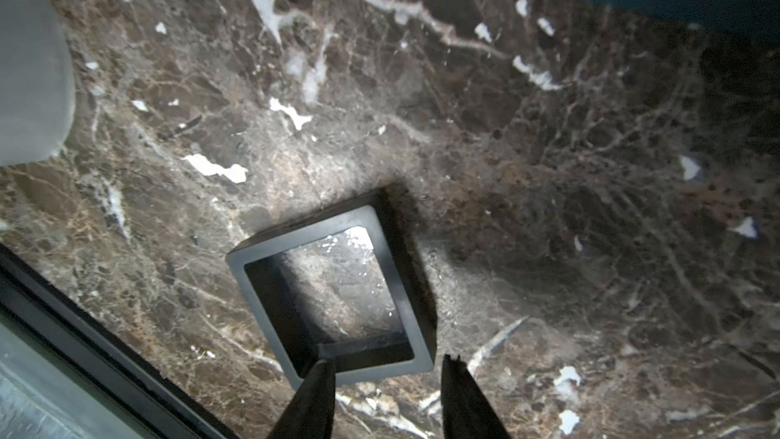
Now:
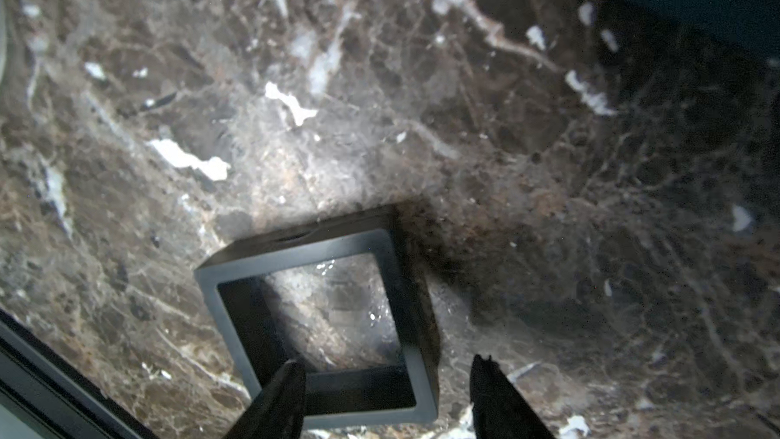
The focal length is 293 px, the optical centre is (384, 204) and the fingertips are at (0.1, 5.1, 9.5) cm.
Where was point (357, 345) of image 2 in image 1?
[365, 315]
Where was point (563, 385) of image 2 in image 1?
[551, 337]
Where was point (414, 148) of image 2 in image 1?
[393, 138]
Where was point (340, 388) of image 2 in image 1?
[353, 353]
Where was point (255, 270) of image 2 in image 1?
[270, 251]
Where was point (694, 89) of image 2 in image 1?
[626, 58]
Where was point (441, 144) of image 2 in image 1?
[416, 131]
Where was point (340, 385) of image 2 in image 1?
[353, 351]
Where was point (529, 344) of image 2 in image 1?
[515, 302]
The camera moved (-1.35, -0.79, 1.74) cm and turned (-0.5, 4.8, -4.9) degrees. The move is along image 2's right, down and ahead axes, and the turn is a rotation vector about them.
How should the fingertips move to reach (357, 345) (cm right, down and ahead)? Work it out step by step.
Match in image 1: (365, 315)
Lens distortion: small
With the camera's turn undone = (365, 315) rotated by (0.5, -4.8, 4.9) degrees = (331, 310)
Disparity in y = 310 − 345 = -35 px
Pixels from centre = 310 − 204 = 106 px
Depth = (focal length × move down − pixels from centre × move ahead) ÷ disparity = (293 × (-0.79) − 106 × 1.74) ÷ (-35) = (-231.47 − 184.44) ÷ (-35) = -415.91 ÷ (-35) = 11.9 cm
Right of the camera ≈ -1.1 cm
Down from the camera ≈ 5.3 cm
Offset = (right, down, depth) − fingertips = (-1.1, 5.3, 11.9) − (0.1, 5.1, 9.5) = (-1.2, 0.2, 2.4) cm
Between the fingers? no
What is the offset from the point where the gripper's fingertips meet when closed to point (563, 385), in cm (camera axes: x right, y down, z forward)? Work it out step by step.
Match in image 1: (551, 337)
Lens distortion: small
With the camera's turn undone = (551, 337) rotated by (0.5, -4.8, 4.9) degrees = (508, 341)
Disparity in x = 508 − 563 = -55 px
Pixels from centre = 508 − 384 = 124 px
Depth = (focal length × move right − pixels from centre × move ahead) ÷ disparity = (293 × (-1.35) − 124 × 1.74) ÷ (-55) = (-395.55 − 215.76) ÷ (-55) = -611.31 ÷ (-55) = 11.1 cm
Right of the camera ≈ 6.8 cm
Down from the camera ≈ 6.4 cm
Offset = (right, down, depth) − fingertips = (6.8, 6.4, 11.1) − (0.1, 5.1, 9.5) = (6.7, 1.3, 1.6) cm
Between the fingers? no
